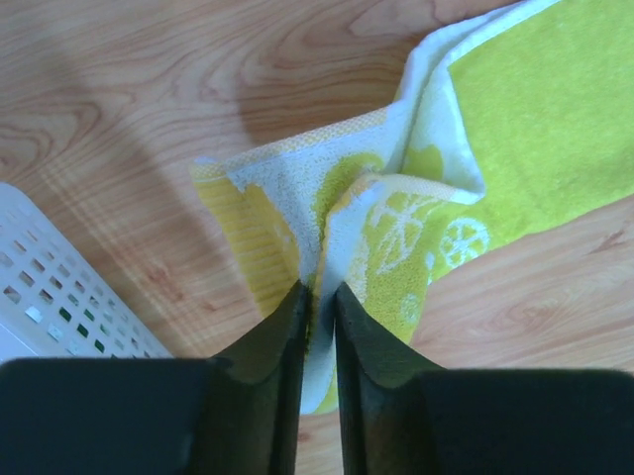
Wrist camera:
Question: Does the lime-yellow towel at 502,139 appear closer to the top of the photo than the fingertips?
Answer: Yes.

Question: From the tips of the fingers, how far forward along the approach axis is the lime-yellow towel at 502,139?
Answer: Around 3.6in.

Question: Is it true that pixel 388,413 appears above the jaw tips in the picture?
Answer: No.

